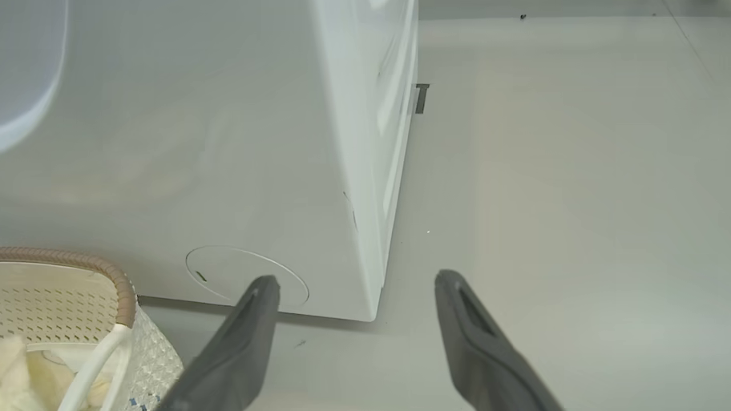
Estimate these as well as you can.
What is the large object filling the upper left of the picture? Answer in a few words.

a front-loading washer or dryer

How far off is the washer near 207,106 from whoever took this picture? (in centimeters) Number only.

19.1

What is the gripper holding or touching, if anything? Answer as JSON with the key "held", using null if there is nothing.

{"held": null}

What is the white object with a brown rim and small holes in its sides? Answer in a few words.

a laundry basket

